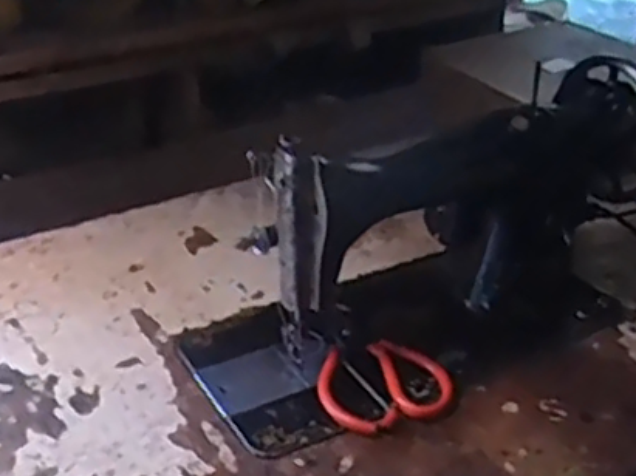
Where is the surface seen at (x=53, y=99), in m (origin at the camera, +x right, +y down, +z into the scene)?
(-0.302, -0.158, 1.027)

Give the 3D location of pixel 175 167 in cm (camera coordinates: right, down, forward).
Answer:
(-17.2, -8.5, 108.6)

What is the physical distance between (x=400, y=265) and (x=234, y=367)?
0.220 metres

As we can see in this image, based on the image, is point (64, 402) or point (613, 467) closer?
point (613, 467)

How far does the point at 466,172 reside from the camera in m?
0.743

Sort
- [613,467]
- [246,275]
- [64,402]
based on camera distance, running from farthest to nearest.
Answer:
[246,275] → [64,402] → [613,467]

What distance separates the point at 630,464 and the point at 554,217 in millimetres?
228

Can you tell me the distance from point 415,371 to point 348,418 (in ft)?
0.283

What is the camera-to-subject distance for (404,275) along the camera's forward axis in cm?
85.3

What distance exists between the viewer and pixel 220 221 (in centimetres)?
98.0

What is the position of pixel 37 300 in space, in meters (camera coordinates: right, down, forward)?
(-0.258, 0.058, 0.830)

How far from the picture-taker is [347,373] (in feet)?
2.382

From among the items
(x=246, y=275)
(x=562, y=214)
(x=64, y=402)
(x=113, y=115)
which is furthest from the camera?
(x=113, y=115)

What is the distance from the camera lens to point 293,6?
112.1cm

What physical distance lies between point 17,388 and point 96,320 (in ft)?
0.342

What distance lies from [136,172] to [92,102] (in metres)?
0.098

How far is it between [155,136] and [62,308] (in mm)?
318

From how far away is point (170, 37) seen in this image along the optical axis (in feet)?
3.382

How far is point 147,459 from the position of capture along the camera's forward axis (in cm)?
64.8

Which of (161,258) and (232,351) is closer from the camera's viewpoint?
(232,351)

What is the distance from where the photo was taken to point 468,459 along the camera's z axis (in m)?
0.641

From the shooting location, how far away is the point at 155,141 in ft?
3.522

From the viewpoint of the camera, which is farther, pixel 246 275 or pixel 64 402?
pixel 246 275
